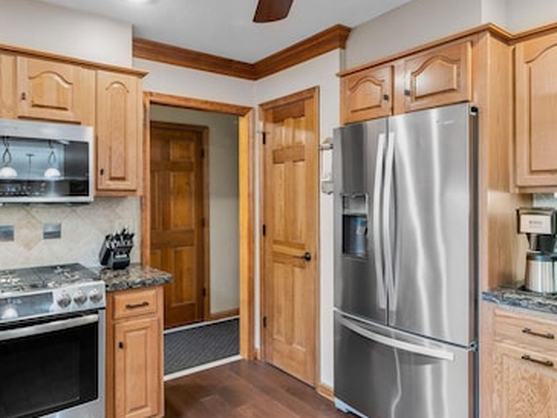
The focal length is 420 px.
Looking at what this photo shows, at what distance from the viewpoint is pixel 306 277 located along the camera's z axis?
327 centimetres

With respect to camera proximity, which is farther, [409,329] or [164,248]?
[164,248]

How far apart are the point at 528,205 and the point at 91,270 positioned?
264cm

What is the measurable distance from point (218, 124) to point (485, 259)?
137 inches

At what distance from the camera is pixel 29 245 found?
102 inches

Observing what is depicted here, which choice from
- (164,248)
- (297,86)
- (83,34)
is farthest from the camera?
(164,248)

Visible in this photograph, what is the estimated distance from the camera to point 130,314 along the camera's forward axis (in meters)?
2.43

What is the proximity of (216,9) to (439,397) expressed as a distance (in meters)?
2.58

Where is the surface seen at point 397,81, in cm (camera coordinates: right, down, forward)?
(71, -76, 255)

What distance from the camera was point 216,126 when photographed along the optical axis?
4891 mm

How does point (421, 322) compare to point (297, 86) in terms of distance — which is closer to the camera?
point (421, 322)

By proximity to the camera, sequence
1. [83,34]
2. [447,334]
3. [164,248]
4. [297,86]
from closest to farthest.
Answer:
[447,334]
[83,34]
[297,86]
[164,248]

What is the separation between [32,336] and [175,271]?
2.62 m

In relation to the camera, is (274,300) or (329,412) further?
(274,300)

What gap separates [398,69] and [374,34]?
44cm

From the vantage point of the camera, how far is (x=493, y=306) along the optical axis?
7.09ft

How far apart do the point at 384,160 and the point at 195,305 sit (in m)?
3.10

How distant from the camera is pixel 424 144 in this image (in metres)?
2.31

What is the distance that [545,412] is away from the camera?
198 centimetres

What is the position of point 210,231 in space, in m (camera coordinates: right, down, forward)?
(-0.80, 0.26, 4.89)

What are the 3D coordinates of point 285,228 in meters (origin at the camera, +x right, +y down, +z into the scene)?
(0.05, 0.16, 3.47)

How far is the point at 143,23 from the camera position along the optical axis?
2.83 m

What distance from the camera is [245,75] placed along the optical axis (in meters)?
3.69
